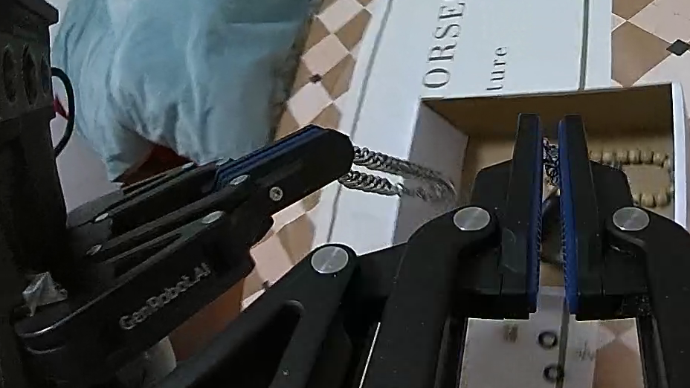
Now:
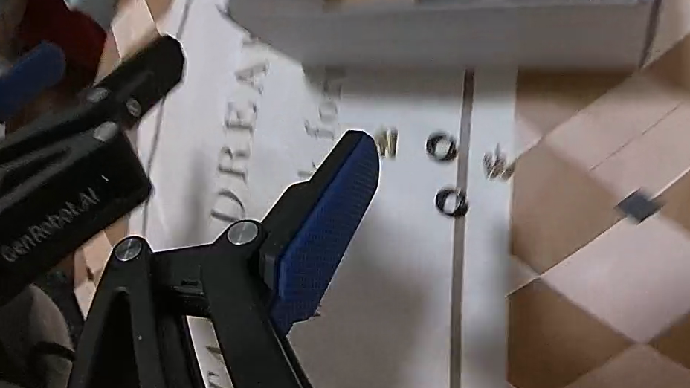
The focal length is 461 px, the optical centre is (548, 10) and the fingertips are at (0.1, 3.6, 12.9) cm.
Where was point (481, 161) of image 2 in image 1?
[575, 349]
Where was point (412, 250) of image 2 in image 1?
out of view
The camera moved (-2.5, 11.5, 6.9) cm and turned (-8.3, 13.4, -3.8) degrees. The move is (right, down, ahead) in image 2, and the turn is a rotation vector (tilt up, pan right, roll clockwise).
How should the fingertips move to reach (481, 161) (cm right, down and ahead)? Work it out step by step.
Same point in image 1: (575, 349)
Lens distortion: too large to triangulate
Depth ≈ 19.3 cm
Right of the camera ≈ -3.0 cm
Down from the camera ≈ 6.6 cm
From the fingertips = (right, down, depth) - fingertips = (-3.0, 6.6, 19.3) - (0.1, 3.6, 12.9) = (-3.1, 3.0, 6.4) cm
Between the fingers? no
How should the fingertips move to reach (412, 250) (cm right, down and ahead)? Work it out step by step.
Same point in image 1: out of view, so can't triangulate
Depth ≈ 17.7 cm
Right of the camera ≈ -6.0 cm
Down from the camera ≈ 10.6 cm
From the fingertips = (right, down, depth) - fingertips = (-6.0, 10.6, 17.7) - (0.1, 3.6, 12.9) = (-6.1, 7.0, 4.8) cm
Between the fingers? no
